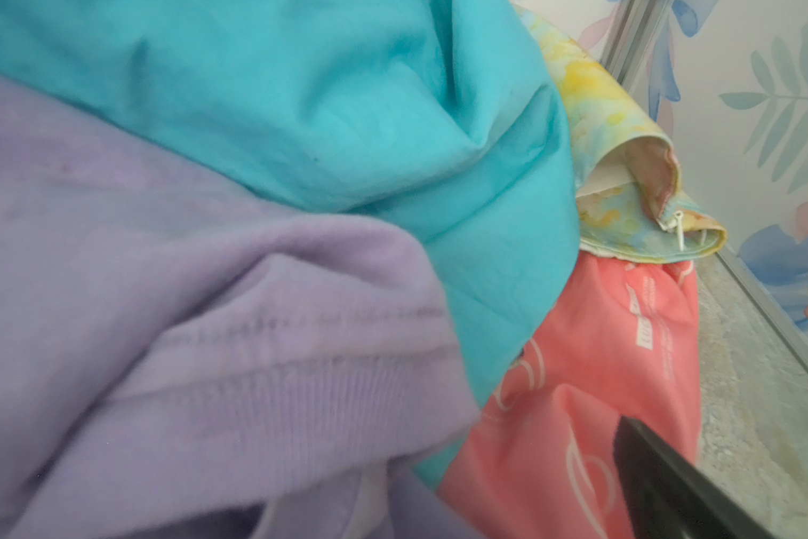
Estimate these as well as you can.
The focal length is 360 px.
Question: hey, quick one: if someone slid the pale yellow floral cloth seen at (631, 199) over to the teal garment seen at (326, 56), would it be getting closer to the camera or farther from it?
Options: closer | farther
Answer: closer

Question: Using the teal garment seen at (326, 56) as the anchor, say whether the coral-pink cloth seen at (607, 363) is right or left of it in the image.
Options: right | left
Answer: right

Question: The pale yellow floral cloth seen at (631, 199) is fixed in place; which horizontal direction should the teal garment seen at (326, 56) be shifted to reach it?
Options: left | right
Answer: right

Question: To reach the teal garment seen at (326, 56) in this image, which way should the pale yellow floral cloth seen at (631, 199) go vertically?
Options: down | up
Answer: up

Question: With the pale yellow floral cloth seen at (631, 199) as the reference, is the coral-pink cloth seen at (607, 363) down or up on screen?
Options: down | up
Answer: down

